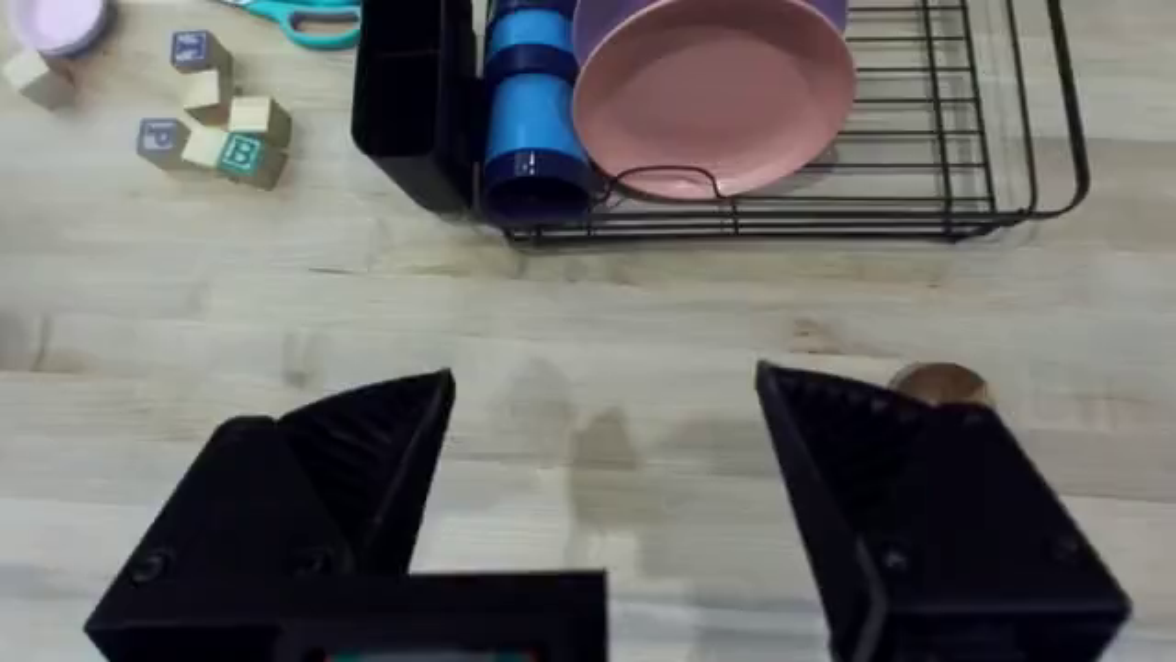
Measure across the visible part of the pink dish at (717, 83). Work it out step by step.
True span: about 17.4 cm
Edges: (574, 97), (853, 97)
Span in pixels = 853 - 574 = 279 px
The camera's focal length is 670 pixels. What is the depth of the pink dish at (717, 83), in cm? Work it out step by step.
Depth = focal length * true span / span in pixels = 670 * 17.4 / 279 = 41.8 cm
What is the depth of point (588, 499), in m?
0.475
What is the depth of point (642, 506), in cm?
47.3
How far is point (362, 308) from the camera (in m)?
0.511
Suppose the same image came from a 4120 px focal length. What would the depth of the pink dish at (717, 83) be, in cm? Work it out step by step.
Depth = focal length * true span / span in pixels = 4120 * 17.4 / 279 = 256.9 cm
